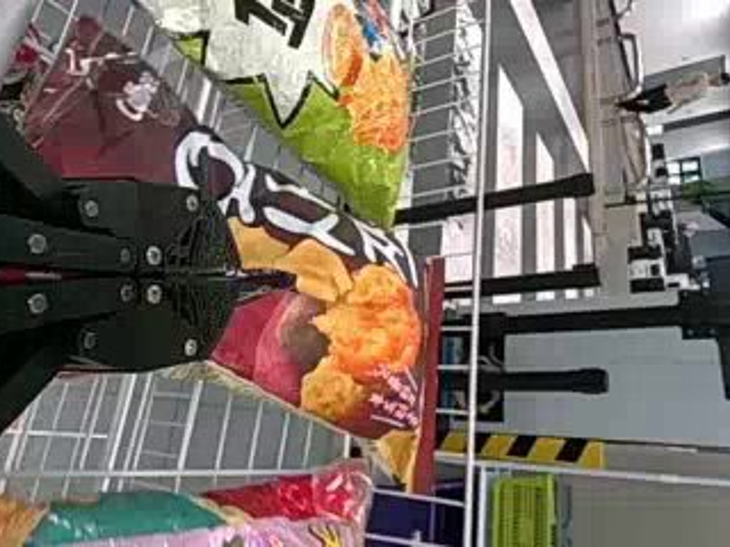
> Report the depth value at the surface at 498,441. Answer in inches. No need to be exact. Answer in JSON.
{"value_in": 78}
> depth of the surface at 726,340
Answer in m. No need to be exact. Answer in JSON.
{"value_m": 1.02}
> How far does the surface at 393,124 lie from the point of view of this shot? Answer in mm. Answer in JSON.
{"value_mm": 328}
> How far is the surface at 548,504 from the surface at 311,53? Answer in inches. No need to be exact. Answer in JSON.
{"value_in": 64}
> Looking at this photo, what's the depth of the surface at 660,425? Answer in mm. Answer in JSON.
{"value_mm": 1672}
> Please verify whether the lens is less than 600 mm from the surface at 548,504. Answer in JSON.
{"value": false}
